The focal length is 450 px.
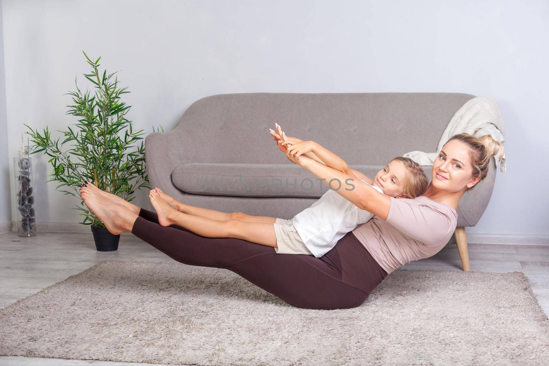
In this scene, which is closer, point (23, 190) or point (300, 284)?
point (300, 284)

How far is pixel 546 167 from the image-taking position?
2.85 metres

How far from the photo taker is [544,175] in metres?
2.86

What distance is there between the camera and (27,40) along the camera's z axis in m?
3.31

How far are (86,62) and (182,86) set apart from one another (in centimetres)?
74

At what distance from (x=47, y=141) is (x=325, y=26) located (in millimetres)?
1939

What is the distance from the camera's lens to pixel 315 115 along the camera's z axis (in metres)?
2.90

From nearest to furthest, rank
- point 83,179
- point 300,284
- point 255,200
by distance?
1. point 300,284
2. point 255,200
3. point 83,179

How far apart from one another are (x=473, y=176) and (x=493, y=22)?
5.51ft

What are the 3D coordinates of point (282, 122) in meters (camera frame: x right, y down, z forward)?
(0.05, -0.39, 2.93)

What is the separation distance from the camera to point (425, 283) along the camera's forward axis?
201cm

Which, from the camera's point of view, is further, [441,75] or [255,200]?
[441,75]

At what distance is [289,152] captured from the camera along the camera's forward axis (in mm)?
1503

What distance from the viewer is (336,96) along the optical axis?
2.93 meters

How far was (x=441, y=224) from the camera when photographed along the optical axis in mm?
1493

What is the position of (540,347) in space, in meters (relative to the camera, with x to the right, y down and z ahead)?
(0.78, 0.49, 1.33)

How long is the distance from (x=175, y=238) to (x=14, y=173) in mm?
2186

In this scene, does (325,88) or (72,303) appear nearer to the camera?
(72,303)

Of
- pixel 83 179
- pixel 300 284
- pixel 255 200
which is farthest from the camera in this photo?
pixel 83 179

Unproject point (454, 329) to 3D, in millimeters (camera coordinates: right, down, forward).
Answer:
(589, 477, 1474)

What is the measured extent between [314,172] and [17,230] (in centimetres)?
269

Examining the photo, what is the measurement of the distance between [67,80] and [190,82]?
0.93m

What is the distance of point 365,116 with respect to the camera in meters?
2.83
